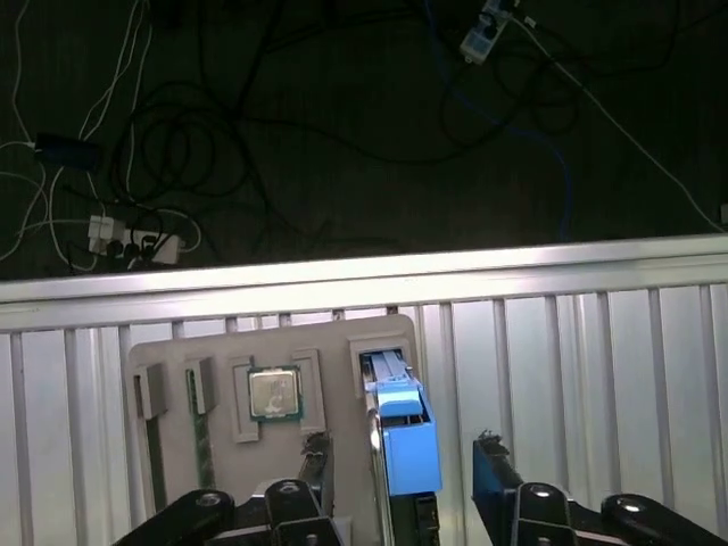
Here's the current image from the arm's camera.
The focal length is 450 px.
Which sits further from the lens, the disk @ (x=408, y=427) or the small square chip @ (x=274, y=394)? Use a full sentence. Given the small square chip @ (x=274, y=394) and the disk @ (x=408, y=427), the farther one from the lens is the small square chip.
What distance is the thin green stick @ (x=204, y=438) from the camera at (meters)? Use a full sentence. Measured from the camera, the thin green stick @ (x=204, y=438) is 0.309m away.
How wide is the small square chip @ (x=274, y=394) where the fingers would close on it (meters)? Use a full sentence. For the small square chip @ (x=274, y=394), the width is 0.035m.
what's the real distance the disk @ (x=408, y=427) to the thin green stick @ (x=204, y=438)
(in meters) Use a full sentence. The distance separating the disk @ (x=408, y=427) and the thin green stick @ (x=204, y=438) is roughly 0.194m.
